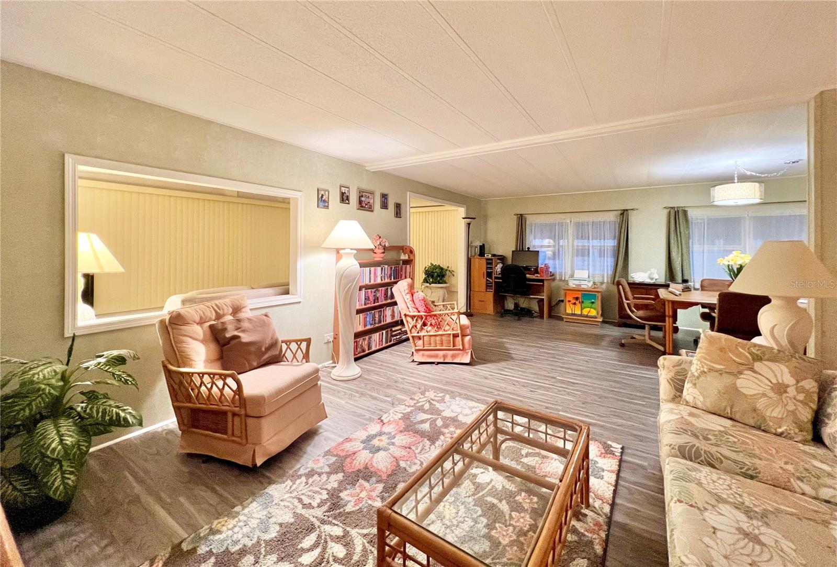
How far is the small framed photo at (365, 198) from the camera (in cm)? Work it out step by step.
Edges: (365, 189), (365, 211)
True size ≈ 28.2 cm
Size in the image = 211 − 189 = 22 px
Focal length ≈ 340 px
Depth = focal length × true size / size in the image = 340 × 28.2 / 22 = 435.8 cm
